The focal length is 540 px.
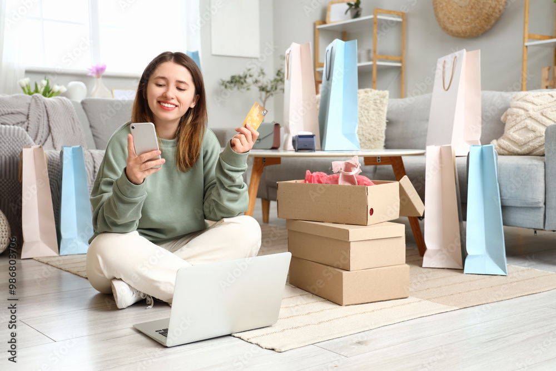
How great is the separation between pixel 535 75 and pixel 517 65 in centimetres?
15

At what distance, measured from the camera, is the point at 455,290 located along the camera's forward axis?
159cm

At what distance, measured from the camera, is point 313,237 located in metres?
1.56

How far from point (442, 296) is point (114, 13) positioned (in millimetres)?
3946

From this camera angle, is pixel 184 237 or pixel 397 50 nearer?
pixel 184 237

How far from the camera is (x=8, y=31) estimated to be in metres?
4.00

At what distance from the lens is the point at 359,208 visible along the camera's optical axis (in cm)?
149

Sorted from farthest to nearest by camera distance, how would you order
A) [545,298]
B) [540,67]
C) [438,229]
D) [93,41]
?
[93,41] → [540,67] → [438,229] → [545,298]

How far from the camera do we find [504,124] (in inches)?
99.1

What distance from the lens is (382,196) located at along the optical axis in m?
1.54

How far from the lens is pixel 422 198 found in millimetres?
2439

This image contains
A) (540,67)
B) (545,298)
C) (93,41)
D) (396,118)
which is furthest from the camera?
(93,41)

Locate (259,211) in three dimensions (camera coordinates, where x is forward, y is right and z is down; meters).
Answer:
(3.63, -0.13, 0.17)

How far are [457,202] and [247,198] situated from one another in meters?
0.81

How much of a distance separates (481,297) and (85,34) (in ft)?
12.9

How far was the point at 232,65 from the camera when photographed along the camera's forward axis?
5102 mm

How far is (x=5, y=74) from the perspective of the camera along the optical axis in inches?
156

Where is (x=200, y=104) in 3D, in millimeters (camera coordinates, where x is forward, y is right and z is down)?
(1511, -218, -228)

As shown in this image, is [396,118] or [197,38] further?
[197,38]

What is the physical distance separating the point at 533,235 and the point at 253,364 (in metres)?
2.03

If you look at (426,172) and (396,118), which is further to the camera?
(396,118)

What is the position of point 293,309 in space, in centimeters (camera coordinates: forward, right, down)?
(141, 4, 32)

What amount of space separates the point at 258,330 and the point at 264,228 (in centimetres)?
161
